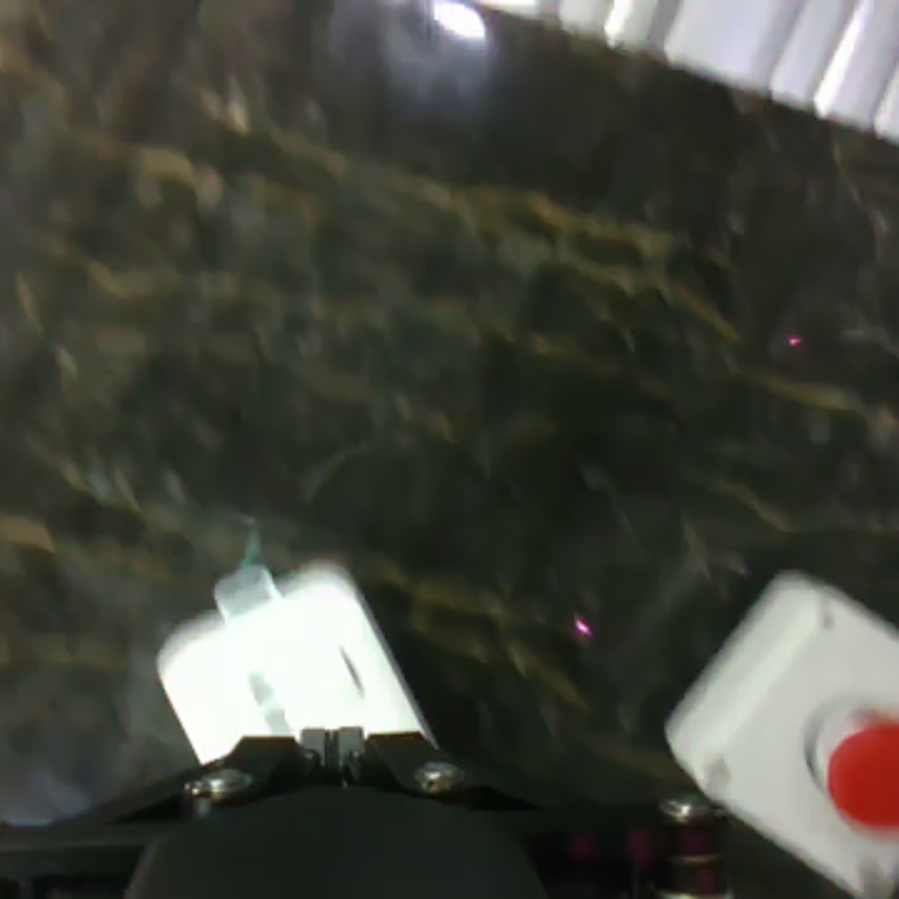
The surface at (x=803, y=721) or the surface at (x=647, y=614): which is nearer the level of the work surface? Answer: surface at (x=647, y=614)
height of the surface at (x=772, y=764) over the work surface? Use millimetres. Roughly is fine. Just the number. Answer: 68
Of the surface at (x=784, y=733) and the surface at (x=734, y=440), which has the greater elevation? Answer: surface at (x=784, y=733)
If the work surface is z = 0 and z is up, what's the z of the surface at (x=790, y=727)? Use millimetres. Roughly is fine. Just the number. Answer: 69
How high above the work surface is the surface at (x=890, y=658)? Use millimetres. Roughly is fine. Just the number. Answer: 68
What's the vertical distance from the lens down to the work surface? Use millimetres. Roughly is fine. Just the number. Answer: 404
